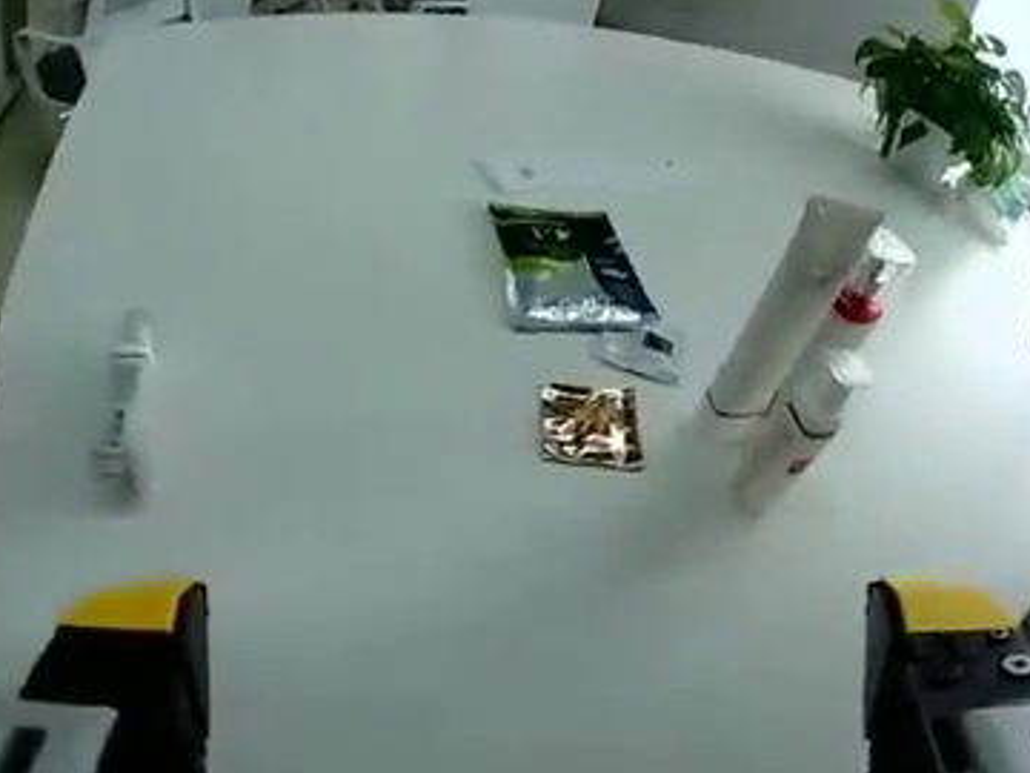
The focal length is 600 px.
To narrow the gap between the gold foil packet at (585, 425) and the white tube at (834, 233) by nudging only the white tube, which side of the white tube do you touch, left or right, in the camera's view? Right
If a laser pointer's dot moved from the gold foil packet at (585, 425) to the potted plant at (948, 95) on a screen displaying this picture, would it travel right or left? Right
If a point cloud filter discards everything beyond a cutoff distance, which of the gold foil packet at (585, 425) or the potted plant could survive while the other is cut? The gold foil packet
Suppose a haze effect is added that grows stronger toward the top of the picture; which of the potted plant or the gold foil packet at (585, 425) looks hazier? The potted plant
